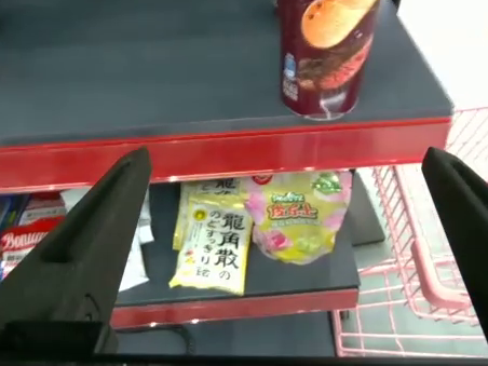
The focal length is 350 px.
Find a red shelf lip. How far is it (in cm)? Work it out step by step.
Location: (49, 166)
Opposite edges: (180, 135), (183, 179)
Apparent size = sqrt((183 - 180)**2 + (179 - 135)**2) = 44 px
True size ~ 3.8 cm
Depth = focal length * true size / apparent size = 350 * 3.8 / 44 = 30.2 cm
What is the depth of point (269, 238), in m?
0.612
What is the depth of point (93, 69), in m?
0.343
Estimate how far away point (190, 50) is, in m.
0.356
